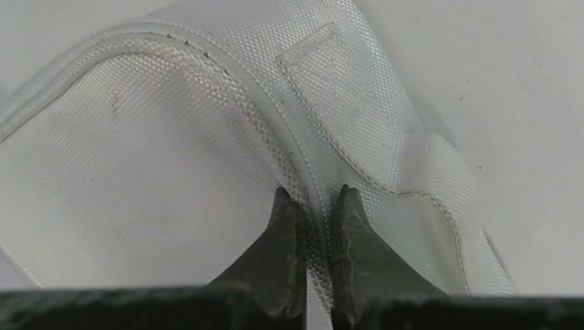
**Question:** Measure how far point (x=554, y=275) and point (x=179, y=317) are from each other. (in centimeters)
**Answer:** My estimate is 21.6 centimeters.

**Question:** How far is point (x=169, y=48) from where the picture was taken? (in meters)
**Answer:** Somewhere near 0.144 meters.

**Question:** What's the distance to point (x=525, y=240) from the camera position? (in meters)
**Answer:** I'd estimate 0.206 meters.

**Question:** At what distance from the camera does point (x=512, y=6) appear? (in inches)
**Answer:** About 6.1 inches.

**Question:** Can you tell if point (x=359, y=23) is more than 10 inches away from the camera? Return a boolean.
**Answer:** False

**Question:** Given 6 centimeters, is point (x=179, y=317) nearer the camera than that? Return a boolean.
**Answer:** True

